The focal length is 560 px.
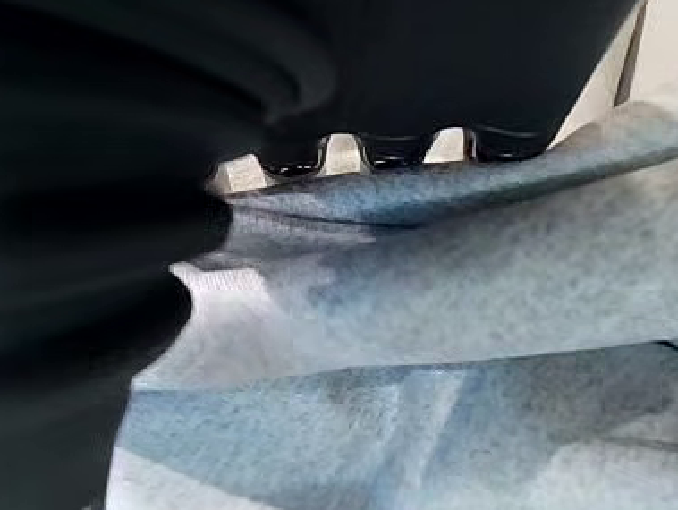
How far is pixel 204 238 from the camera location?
3.02 inches

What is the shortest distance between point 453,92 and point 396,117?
11 mm

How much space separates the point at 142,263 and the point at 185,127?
17mm

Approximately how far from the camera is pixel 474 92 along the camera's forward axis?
9.6 cm

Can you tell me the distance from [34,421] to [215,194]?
3.6 centimetres

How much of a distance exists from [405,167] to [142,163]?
0.05m

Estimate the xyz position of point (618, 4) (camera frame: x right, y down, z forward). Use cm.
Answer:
(3.7, -3.3, 7.7)

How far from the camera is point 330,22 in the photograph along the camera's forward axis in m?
0.07

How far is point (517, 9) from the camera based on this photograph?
7.6 centimetres

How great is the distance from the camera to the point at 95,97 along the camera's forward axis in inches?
2.13

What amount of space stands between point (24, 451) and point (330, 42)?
64mm

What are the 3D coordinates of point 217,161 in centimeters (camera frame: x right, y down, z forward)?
(-1.6, -1.2, 7.7)

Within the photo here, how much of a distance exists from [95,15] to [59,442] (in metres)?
0.05

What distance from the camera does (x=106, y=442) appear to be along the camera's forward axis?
3.01 inches

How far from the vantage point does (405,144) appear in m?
0.11

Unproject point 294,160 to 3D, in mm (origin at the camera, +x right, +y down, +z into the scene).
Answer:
(-9, -18, 109)

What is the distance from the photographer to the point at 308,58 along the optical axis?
8.0cm

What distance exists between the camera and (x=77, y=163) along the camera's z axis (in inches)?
2.26
